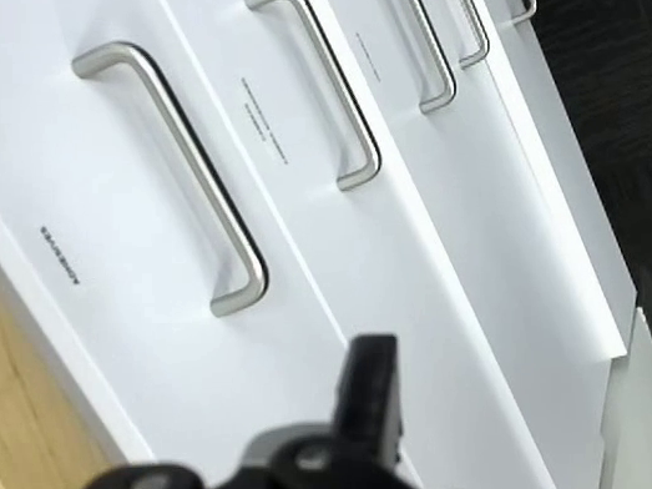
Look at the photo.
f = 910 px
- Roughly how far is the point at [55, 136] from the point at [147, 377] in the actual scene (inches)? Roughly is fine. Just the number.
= 3
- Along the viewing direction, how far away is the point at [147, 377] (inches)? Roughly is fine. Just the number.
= 13
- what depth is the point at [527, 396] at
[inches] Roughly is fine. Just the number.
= 25
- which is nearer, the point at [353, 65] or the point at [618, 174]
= point at [353, 65]
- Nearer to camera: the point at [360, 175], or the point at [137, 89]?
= point at [137, 89]
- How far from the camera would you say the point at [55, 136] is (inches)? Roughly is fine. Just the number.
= 13
